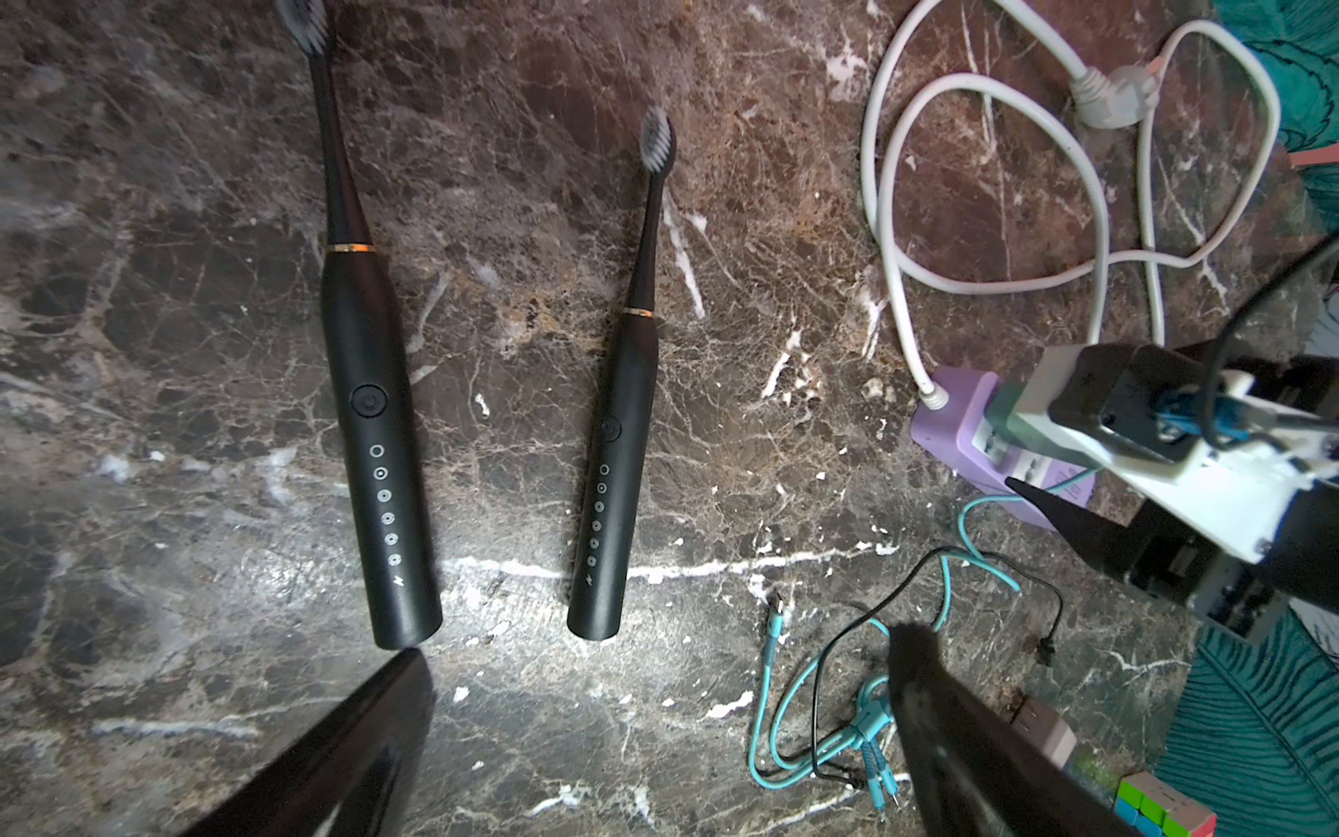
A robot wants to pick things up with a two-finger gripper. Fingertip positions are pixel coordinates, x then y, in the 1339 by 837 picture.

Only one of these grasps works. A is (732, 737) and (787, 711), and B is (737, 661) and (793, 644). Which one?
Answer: B

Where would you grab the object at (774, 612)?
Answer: [[733, 656], [797, 638]]

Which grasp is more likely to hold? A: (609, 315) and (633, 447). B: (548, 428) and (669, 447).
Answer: B

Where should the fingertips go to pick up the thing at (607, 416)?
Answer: [[573, 377], [665, 391]]

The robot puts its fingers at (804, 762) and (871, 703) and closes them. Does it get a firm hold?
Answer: No

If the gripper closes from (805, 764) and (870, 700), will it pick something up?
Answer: No

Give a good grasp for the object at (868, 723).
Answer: [[829, 713], [846, 751]]

